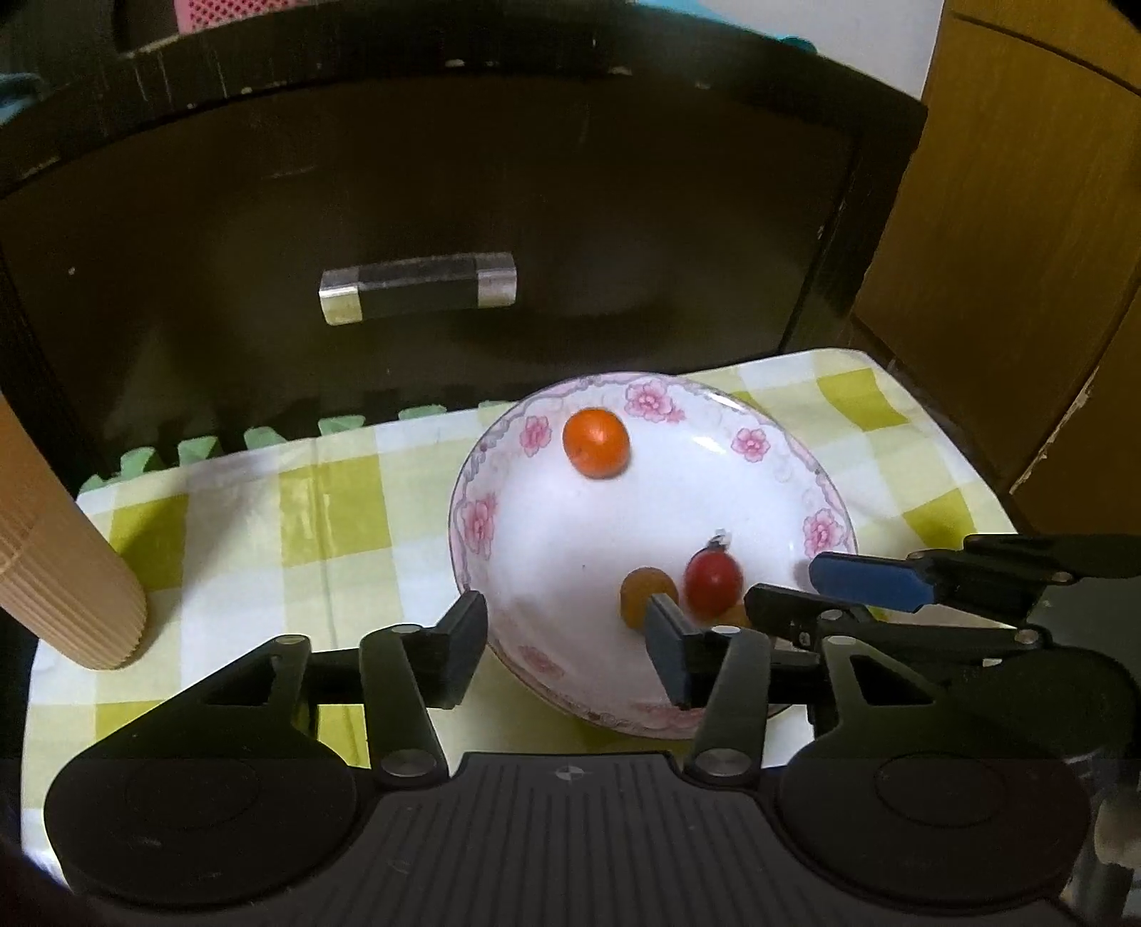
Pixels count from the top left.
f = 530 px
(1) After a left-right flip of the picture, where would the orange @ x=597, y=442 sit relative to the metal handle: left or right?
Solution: left
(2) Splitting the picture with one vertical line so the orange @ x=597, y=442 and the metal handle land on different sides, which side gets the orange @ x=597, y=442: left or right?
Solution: right
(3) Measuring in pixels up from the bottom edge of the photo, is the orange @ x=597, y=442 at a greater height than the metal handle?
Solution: no
